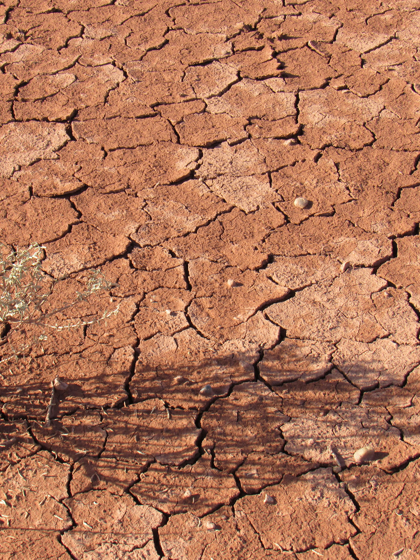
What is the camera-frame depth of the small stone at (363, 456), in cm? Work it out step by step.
Opposite edges: (353, 459), (374, 451)
Actual span parallel to the image plane ≈ 8.7 cm
Span in pixels = √((374 − 353)² + (459 − 451)²) = 22 px
Focal length ≈ 660 px
Distance = focal length × actual span / span in pixels = 660 × 8.7 / 22 = 261.0 cm
